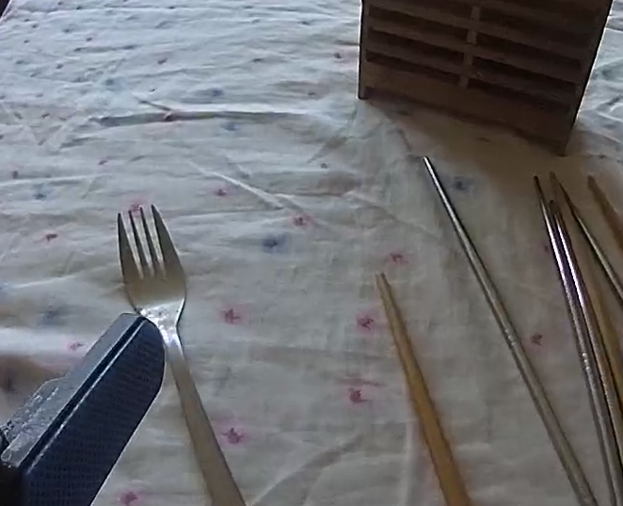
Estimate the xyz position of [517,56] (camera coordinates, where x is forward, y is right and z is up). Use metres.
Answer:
(0.305, 0.117, 0.111)

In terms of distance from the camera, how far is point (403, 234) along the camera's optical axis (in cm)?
28.6

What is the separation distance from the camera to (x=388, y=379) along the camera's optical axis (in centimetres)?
23.1

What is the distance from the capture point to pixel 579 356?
234 millimetres

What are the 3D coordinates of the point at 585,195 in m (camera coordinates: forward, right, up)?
(0.306, 0.157, 0.030)

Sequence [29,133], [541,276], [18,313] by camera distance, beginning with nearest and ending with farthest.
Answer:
[18,313] → [541,276] → [29,133]

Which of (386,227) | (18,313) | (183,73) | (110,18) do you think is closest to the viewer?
(18,313)

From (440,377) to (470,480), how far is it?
0.047 m

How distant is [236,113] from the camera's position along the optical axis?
0.350 meters

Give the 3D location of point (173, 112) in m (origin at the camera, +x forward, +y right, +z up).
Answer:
(0.350, -0.088, 0.085)

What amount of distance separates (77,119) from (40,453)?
31.5 cm

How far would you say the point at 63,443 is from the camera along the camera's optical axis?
0.081 meters

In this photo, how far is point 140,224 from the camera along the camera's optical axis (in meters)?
0.271

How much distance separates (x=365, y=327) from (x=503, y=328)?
60mm

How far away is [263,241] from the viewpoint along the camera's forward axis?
0.283 metres

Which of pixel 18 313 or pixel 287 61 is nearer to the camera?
pixel 18 313

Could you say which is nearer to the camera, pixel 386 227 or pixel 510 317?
pixel 510 317

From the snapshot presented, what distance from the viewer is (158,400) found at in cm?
22.2

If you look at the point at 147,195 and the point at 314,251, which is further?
the point at 147,195

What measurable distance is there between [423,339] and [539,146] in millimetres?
167

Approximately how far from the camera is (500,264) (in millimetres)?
273

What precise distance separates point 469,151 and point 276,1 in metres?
0.244

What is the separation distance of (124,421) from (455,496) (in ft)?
0.461
